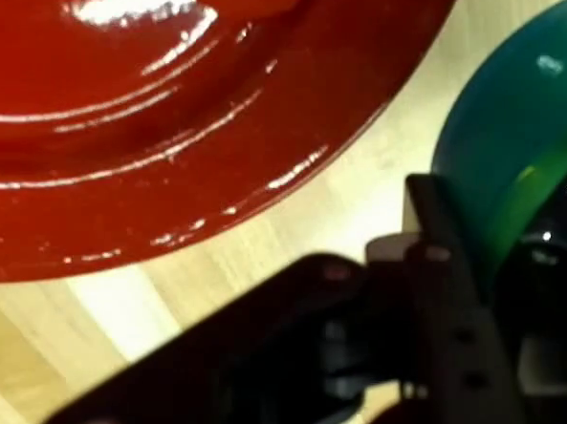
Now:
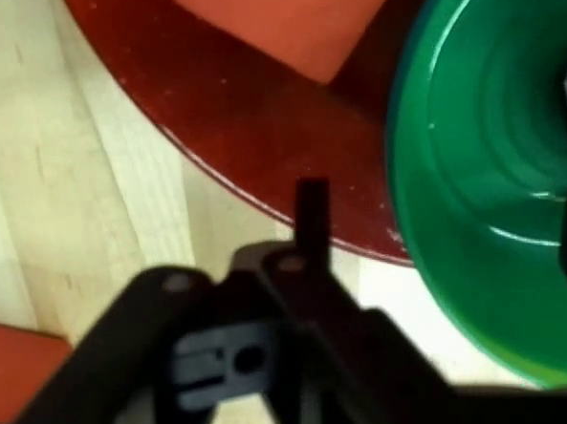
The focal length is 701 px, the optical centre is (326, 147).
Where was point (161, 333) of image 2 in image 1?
on the gripper
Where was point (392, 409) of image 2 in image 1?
on the gripper
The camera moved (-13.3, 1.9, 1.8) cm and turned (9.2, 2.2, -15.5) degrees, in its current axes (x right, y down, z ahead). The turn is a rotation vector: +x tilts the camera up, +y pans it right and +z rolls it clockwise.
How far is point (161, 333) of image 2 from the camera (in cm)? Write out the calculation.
In image 1: it moves with the camera, so can't triangulate
Estimated depth ≈ 10.1 cm
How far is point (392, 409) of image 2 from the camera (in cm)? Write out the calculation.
In image 1: it moves with the camera, so can't triangulate
Estimated depth ≈ 8.2 cm
